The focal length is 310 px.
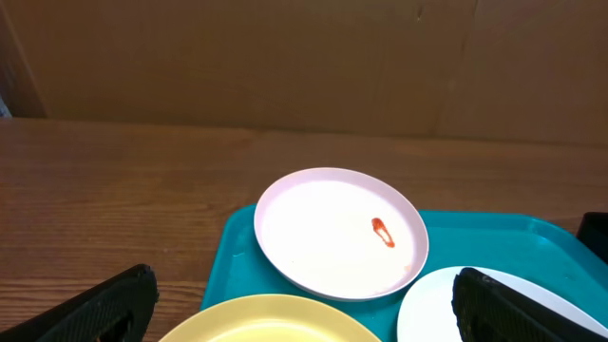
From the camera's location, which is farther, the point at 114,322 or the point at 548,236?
the point at 548,236

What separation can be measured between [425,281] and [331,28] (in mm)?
418

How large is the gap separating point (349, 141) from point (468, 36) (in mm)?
275

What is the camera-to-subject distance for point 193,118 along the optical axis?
593 millimetres

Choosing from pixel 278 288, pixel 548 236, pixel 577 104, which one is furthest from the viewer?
pixel 577 104

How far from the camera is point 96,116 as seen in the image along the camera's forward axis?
0.584 metres

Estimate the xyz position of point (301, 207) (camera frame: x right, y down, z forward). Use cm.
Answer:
(-0.5, 4.2, 36.9)

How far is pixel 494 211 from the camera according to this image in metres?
0.426

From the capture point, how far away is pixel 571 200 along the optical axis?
0.467m

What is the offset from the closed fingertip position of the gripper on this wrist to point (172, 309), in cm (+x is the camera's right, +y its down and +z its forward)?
(-11.3, 8.4, 16.6)

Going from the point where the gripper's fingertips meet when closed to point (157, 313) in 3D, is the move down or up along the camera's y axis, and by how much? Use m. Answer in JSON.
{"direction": "down", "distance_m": 0.085}

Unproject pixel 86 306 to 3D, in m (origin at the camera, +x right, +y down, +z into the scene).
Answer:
(-0.048, 0.029, 0.067)

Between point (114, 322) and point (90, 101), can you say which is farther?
point (90, 101)

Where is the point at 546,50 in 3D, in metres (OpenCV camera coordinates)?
(0.440, -0.221, 0.557)

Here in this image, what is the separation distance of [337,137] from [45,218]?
453 millimetres

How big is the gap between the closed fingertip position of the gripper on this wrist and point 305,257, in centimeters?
22.9

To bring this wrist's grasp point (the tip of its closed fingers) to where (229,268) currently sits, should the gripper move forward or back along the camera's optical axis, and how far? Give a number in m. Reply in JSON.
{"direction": "forward", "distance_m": 0.207}

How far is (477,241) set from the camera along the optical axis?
36.5cm

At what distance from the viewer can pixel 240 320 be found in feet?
0.770

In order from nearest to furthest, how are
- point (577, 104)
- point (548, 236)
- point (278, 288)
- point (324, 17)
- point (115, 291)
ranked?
point (115, 291) < point (278, 288) < point (548, 236) < point (324, 17) < point (577, 104)

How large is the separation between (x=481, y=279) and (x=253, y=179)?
385mm

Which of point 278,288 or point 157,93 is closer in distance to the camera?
point 278,288

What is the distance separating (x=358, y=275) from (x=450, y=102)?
1.461 ft

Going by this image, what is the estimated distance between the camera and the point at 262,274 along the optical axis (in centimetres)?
30.1

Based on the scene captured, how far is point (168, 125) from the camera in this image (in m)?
0.583

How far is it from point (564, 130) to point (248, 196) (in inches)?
26.90

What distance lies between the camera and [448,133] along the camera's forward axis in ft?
2.096
